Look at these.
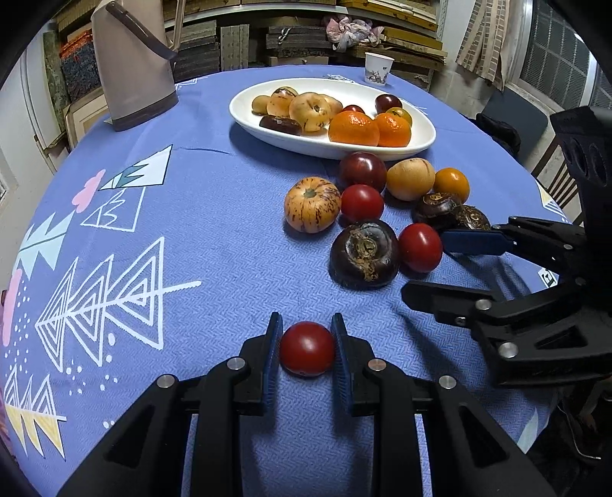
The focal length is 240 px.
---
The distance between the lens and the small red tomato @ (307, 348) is 3.9 inches.
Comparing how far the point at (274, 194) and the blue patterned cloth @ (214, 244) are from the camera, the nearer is the blue patterned cloth @ (214, 244).
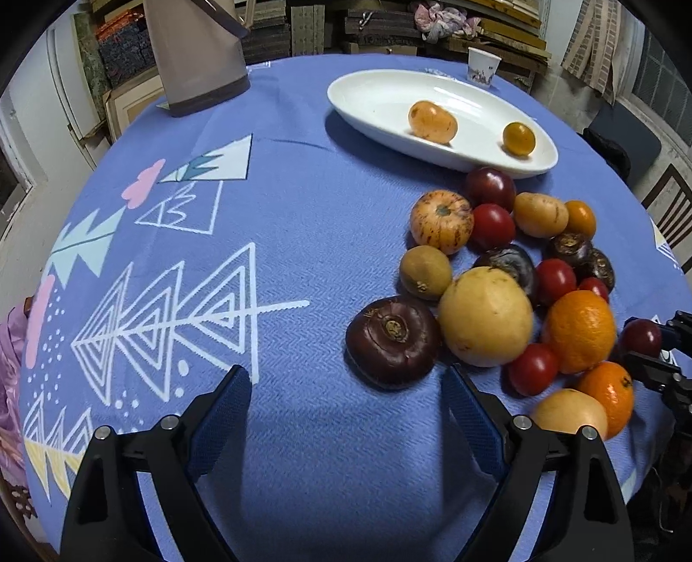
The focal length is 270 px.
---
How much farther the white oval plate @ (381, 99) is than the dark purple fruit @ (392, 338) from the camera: 6.5 inches.
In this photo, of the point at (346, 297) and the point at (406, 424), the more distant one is the point at (346, 297).
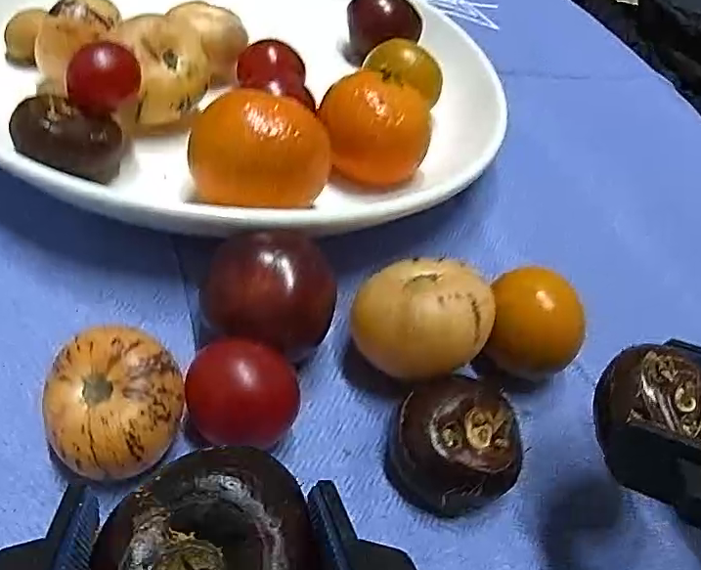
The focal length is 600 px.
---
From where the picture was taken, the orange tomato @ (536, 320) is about 7.3 inches away.
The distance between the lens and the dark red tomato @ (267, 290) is 6.5 inches.
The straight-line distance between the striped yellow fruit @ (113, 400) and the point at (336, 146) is 5.1 inches.
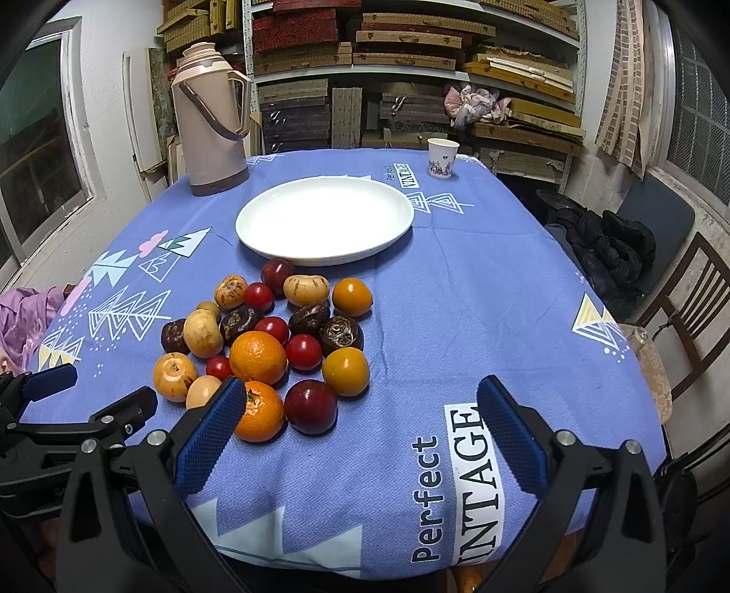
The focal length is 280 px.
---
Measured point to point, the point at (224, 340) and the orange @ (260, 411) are 4.0 inches apart.
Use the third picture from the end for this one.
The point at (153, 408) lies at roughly 4.2 inches from the camera.
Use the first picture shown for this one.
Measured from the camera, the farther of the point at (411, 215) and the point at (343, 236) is the point at (411, 215).
